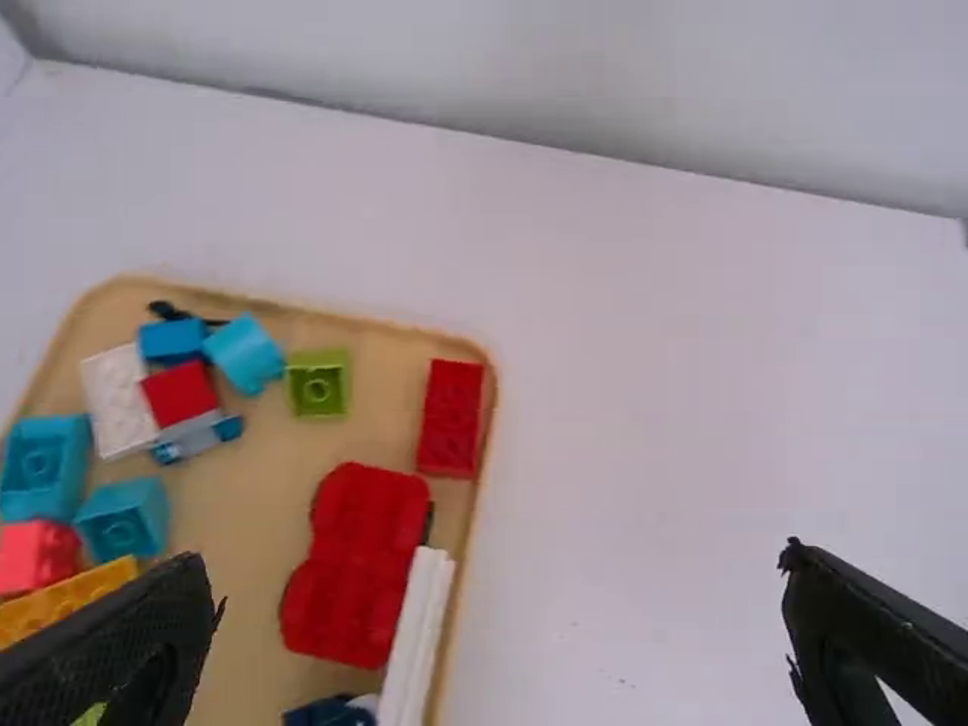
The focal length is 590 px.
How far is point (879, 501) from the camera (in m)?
0.349
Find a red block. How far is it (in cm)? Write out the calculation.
Location: (456, 384)
Edge pixels: (445, 476), (456, 361)
Apparent size = √((456 − 445)² + (476 − 361)²) = 116 px
True size ≈ 6.6 cm
Depth = focal length × true size ÷ apparent size = 590 × 6.6 ÷ 116 = 33.6 cm
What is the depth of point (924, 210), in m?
0.461
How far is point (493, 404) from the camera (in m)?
0.360
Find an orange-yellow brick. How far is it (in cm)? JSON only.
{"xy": [35, 611], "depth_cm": 28.0}
